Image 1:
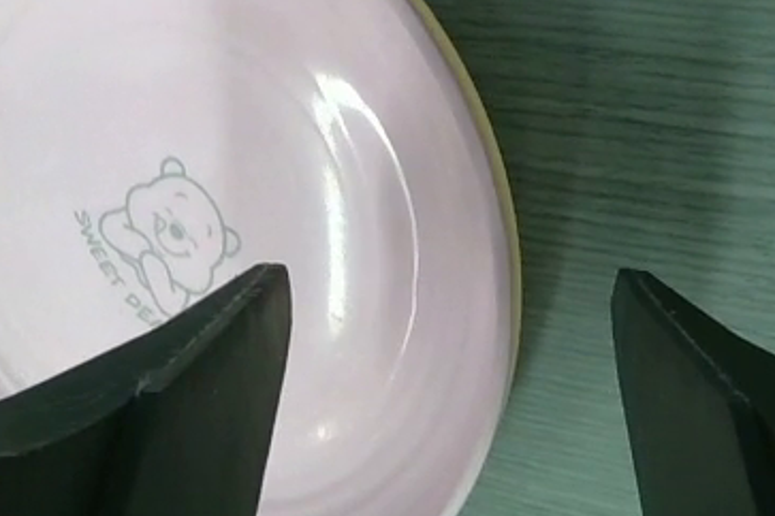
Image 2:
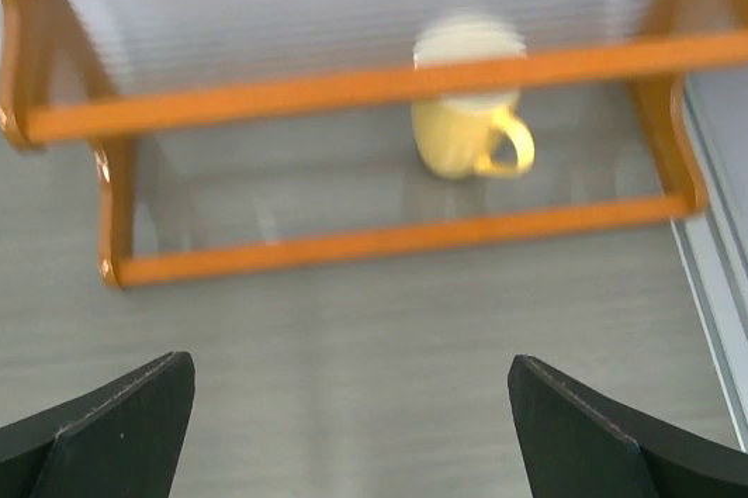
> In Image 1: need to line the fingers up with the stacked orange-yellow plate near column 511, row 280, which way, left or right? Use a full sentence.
Horizontally, the stacked orange-yellow plate near column 511, row 280 is offset from the gripper to the right.
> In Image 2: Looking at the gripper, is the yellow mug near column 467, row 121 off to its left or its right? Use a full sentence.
Relative to the end effector, the yellow mug near column 467, row 121 falls on the right.
